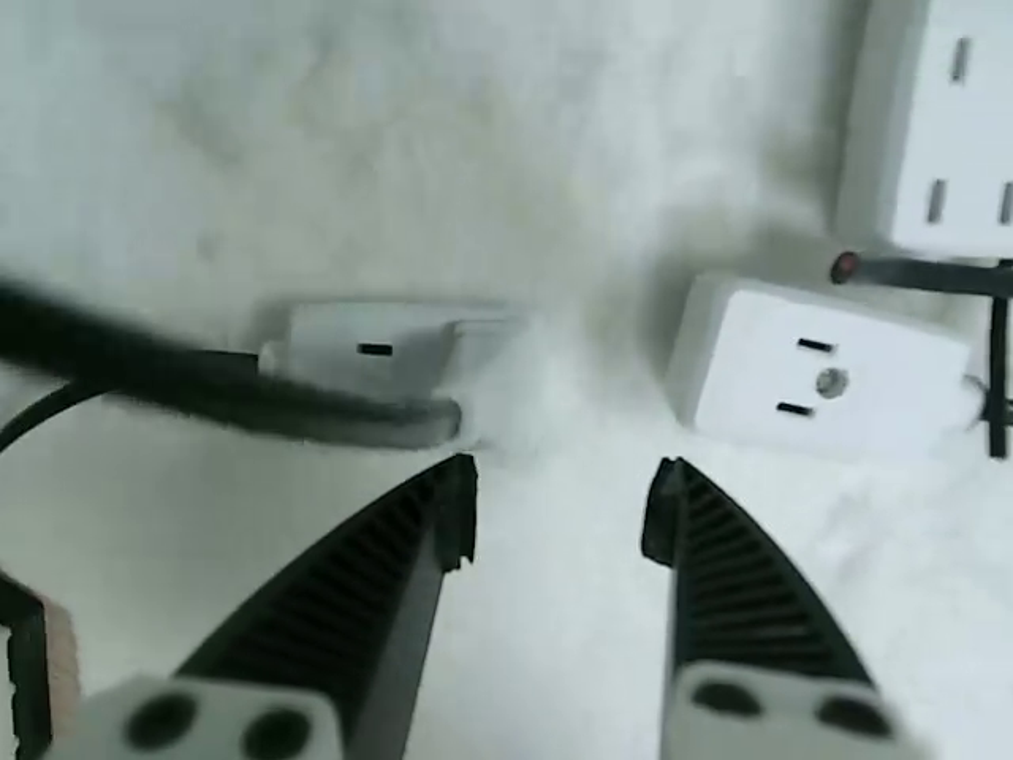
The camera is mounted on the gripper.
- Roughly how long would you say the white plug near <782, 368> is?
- approx. 6.3 cm
